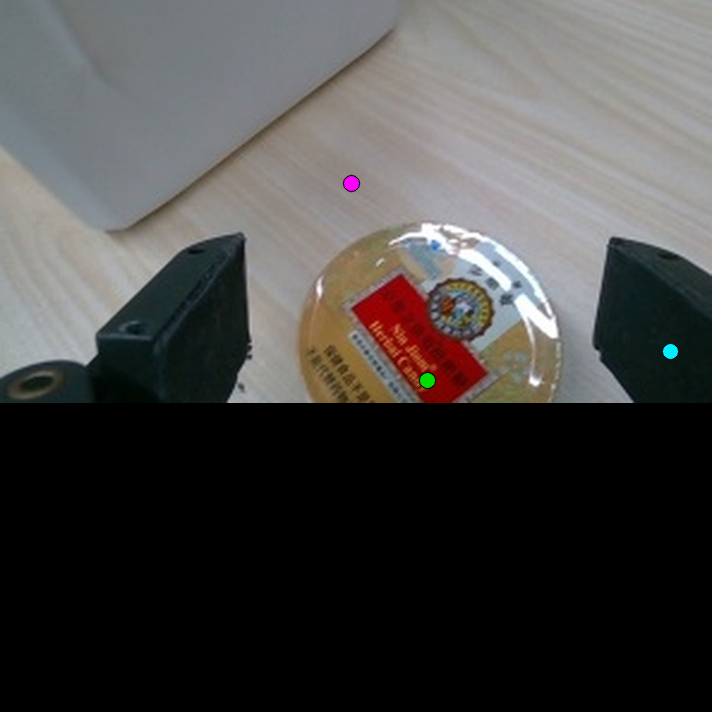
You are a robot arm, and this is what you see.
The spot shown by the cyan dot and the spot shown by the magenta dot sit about 133 millimeters from each other.
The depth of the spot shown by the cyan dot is 76 millimeters.
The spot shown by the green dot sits 128 millimeters from the camera.
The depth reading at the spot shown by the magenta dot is 196 millimeters.
